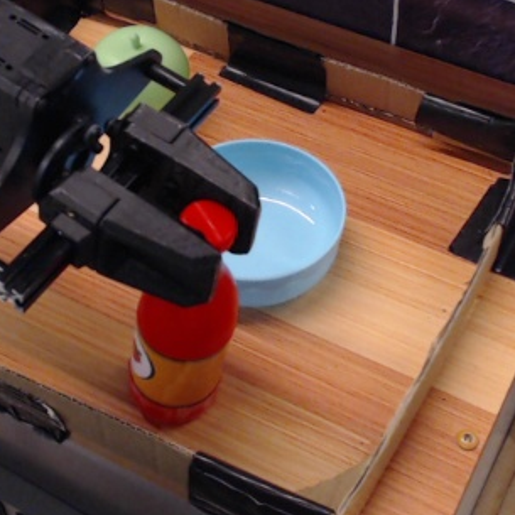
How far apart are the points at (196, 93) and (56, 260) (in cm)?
7.7
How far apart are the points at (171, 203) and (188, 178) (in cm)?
1.7
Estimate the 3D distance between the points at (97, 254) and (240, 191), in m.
0.045
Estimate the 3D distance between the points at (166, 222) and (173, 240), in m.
0.006
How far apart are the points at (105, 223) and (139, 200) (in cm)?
1.2
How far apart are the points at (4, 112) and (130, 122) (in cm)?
3.8
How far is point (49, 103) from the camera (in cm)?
29.4
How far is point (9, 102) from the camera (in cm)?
29.0
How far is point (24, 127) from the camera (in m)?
0.289
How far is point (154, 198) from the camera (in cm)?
32.7
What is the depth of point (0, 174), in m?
0.291
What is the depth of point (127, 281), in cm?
30.3
